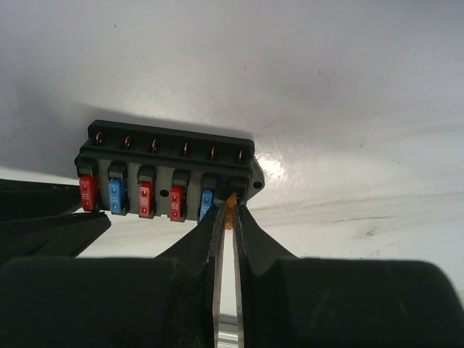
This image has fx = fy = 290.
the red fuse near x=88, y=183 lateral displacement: 7 cm left
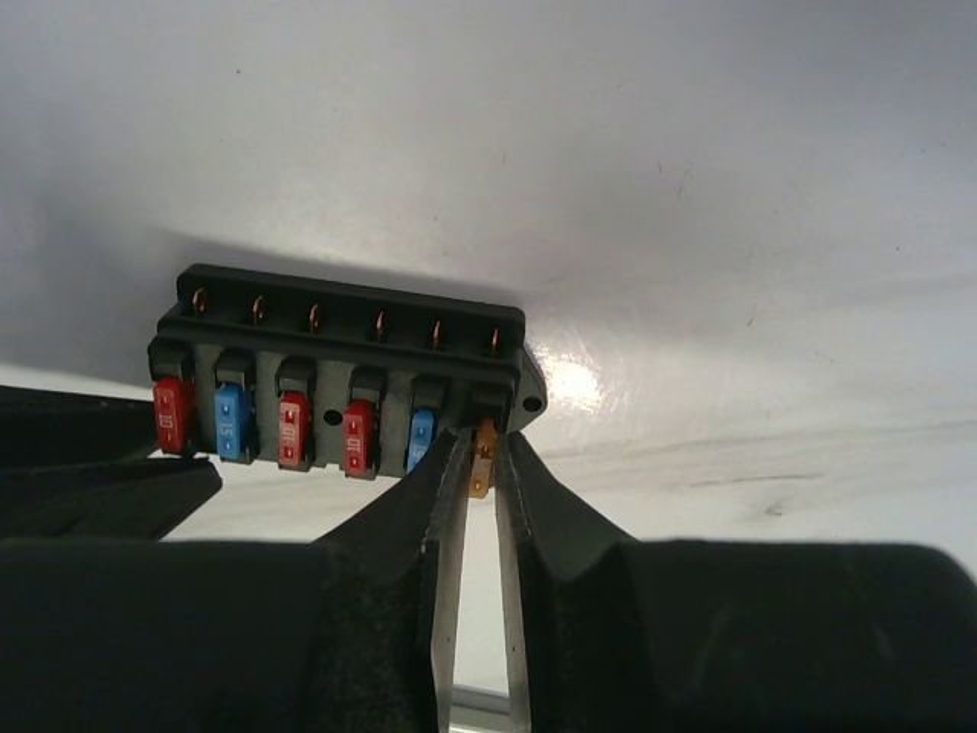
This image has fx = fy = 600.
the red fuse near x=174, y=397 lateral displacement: 7 cm left
